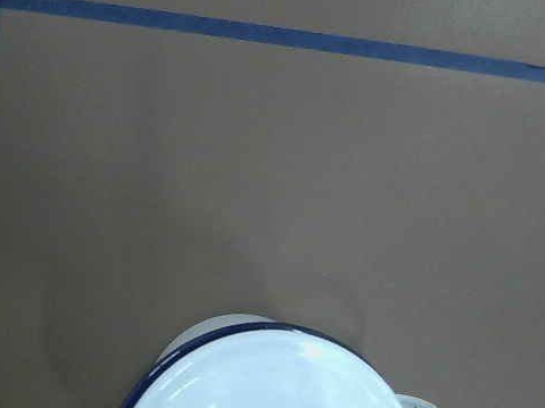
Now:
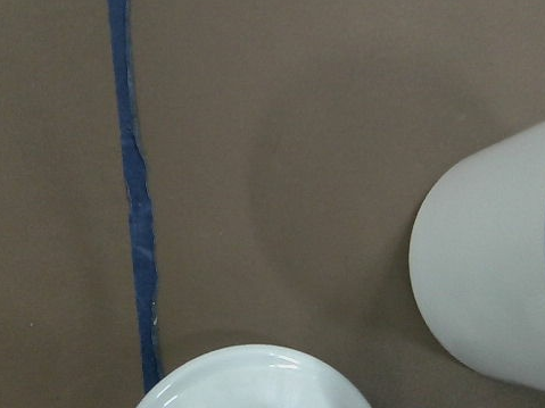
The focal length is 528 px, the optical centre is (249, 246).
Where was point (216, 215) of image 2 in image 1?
[4, 316]
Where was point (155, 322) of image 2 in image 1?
out of view
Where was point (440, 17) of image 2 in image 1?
[224, 197]
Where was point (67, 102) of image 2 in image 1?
out of view
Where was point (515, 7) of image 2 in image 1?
[291, 199]
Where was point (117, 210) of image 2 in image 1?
out of view
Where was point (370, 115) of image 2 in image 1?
[145, 264]
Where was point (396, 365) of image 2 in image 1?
out of view
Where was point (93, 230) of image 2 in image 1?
out of view
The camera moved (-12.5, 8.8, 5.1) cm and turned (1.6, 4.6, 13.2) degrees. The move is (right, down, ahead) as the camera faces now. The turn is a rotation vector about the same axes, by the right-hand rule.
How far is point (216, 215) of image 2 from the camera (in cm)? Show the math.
In image 1: (4, 316)
Lens distortion: small
Without the rotation = (4, 316) rotated by (-1.6, -4.6, -13.2) degrees = (-25, 396)
Disparity in x = -25 − 216 = -241 px
Pixels from centre = -25 − 249 = -274 px
Depth = (focal length × move right − pixels from centre × move ahead) ÷ disparity = (528 × (-12.5) − (-274) × 5.1) ÷ (-241) = (-6600 − (-1397.4)) ÷ (-241) = -5202.6 ÷ (-241) = 21.6 cm
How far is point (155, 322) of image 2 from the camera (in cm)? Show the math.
In image 1: out of view, so can't triangulate
Estimated depth ≈ 20.8 cm
